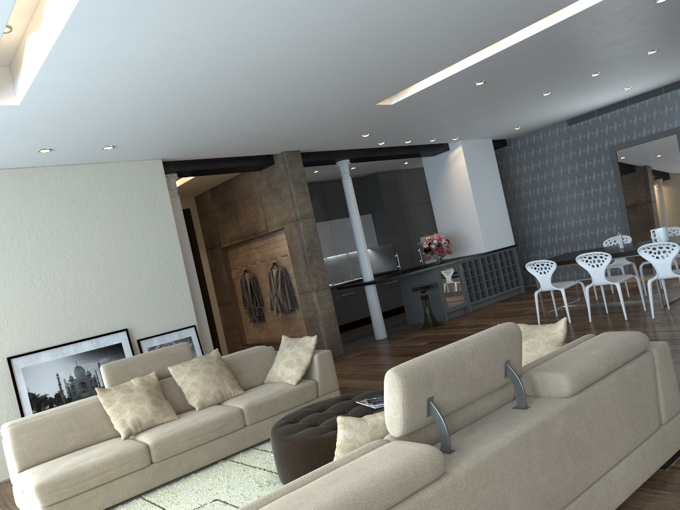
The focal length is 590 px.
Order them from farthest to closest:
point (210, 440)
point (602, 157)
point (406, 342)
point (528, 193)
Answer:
point (528, 193)
point (602, 157)
point (406, 342)
point (210, 440)

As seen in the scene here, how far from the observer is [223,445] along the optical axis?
15.2ft

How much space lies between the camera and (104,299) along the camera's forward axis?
6.37 m

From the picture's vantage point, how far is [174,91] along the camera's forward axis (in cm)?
479

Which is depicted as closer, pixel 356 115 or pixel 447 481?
pixel 447 481

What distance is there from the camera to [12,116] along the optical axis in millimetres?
4549

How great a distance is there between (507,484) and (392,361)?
5.17 metres

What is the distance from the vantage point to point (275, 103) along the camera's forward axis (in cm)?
574

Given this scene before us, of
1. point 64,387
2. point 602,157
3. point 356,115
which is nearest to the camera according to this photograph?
point 64,387

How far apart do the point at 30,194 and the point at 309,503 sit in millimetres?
5498

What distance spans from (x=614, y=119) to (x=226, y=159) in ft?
22.3

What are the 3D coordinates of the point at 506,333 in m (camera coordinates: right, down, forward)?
(0.72, 0.34, 2.54)

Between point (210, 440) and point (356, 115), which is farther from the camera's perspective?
point (356, 115)

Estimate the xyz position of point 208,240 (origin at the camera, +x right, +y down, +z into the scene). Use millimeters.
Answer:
(-2280, -260, 10238)

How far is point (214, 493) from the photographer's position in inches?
156

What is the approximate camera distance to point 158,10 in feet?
11.1

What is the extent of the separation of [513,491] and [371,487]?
2.23 feet

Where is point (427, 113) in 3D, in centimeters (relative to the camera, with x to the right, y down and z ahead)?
(114, -185, 769)

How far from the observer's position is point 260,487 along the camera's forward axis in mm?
3882

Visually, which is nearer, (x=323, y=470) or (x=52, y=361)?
(x=323, y=470)

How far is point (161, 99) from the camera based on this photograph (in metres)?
4.90

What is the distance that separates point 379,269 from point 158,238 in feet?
21.7

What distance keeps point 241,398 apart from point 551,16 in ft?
14.1
